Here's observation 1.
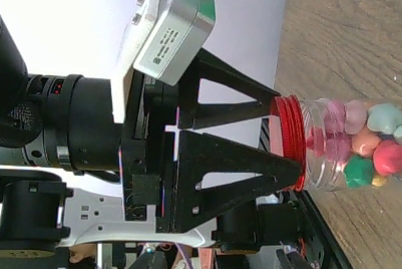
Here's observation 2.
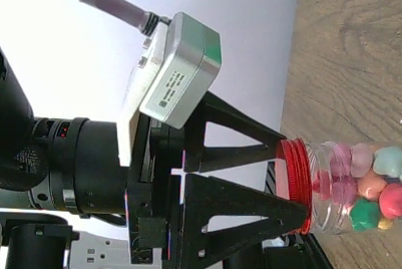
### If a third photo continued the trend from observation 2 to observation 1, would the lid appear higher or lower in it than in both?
higher

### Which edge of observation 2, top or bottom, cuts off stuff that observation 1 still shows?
bottom

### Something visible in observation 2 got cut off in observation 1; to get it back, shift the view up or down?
up

